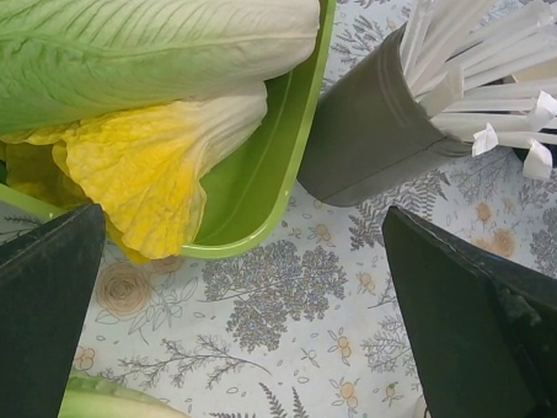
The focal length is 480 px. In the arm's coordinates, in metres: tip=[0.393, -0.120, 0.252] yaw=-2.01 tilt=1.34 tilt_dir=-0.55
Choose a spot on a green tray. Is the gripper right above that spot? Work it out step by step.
Green tray: pixel (248, 188)
Where the gripper would land: (114, 310)
Gap right in the picture ~ 0.088 m
Gap up in the picture ~ 0.094 m
Picture right, in the arm's axes = (cos(yaw), sin(yaw)) = (cos(-2.01), sin(-2.01)) = (-0.425, -0.905)
Picture up, in the arm's axes = (-sin(yaw), cos(yaw)) = (0.905, -0.425)
Move = gap right * picture right + gap up * picture up = 0.088 * (-0.425, -0.905) + 0.094 * (0.905, -0.425) = (0.048, -0.120) m
New position = tip + move = (0.393, -0.120) + (0.048, -0.120) = (0.441, -0.240) m
Length of the move = sqrt(0.048**2 + (-0.120)**2) = 0.129 m
Lined up (within 0.02 m)? 0.129 >= 0.02, so no
